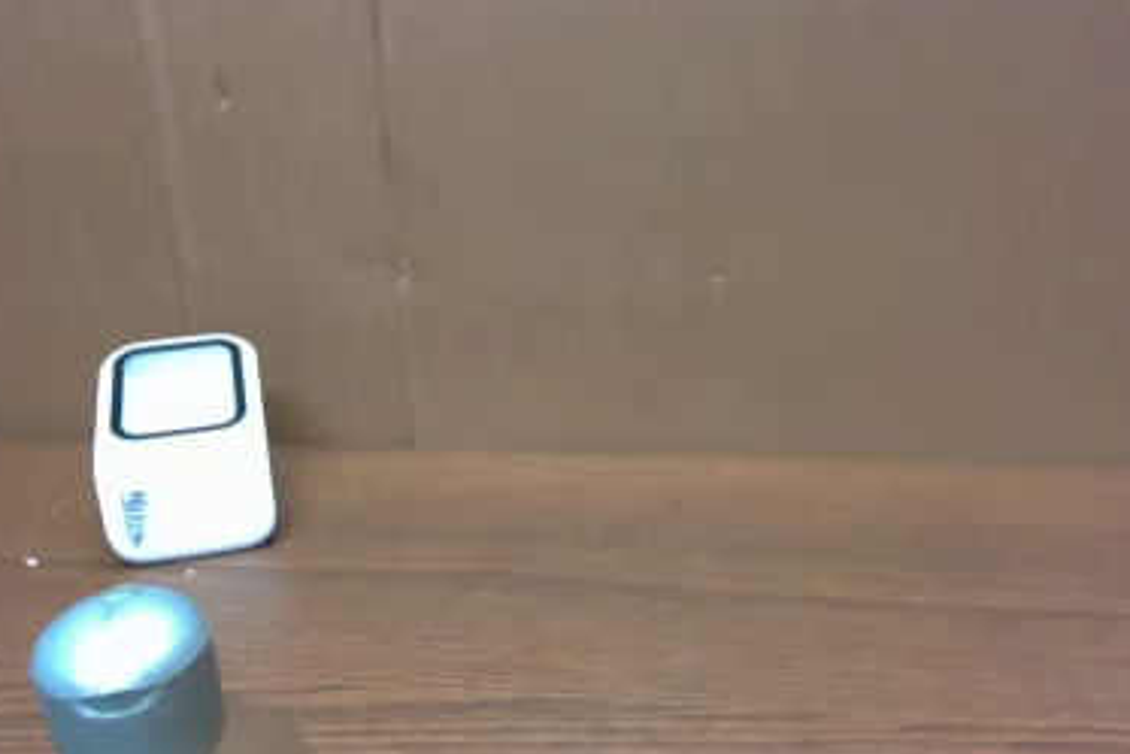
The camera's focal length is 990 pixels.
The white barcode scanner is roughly 3.4 in across.
